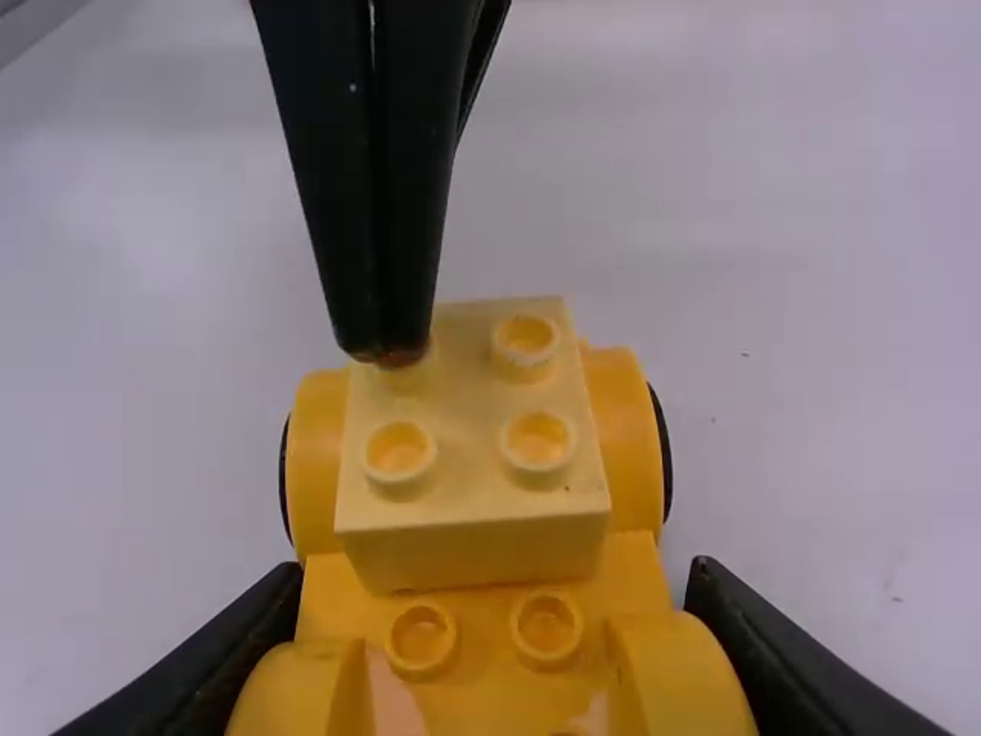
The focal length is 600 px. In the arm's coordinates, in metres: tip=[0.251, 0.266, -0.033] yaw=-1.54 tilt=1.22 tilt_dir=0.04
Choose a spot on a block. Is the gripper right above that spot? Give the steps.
Block: pixel (472, 540)
Spot straight below the gripper: (496, 595)
Gap right in the picture ≈ -0.002 m
Gap up in the picture ≈ -0.004 m
Picture right, in the arm's axes = (cos(yaw), sin(yaw)) = (cos(-1.54), sin(-1.54)) = (0.031, -1.000)
Picture up, in the arm's axes = (-sin(yaw), cos(yaw)) = (1.000, 0.031)
Move = gap right × picture right + gap up × picture up = -0.002 × (0.031, -1.000) + (-0.004) × (1.000, 0.031) = (-0.004, 0.002) m
Target = tip + move = (0.251, 0.266) + (-0.004, 0.002) = (0.247, 0.268) m
Distance to move = √((-0.004)² + 0.002²) = 0.004 m
Lined up (within 0.02 m)? 0.004 < 0.02, so yes
